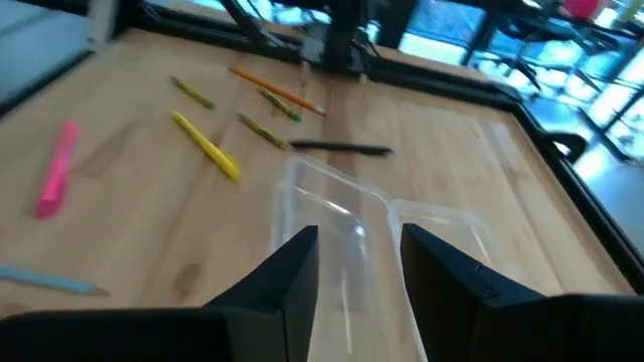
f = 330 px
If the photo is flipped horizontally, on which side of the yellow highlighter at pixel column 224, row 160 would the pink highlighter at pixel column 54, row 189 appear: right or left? Right.
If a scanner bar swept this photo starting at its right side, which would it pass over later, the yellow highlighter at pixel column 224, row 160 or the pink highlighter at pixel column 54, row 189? The pink highlighter.
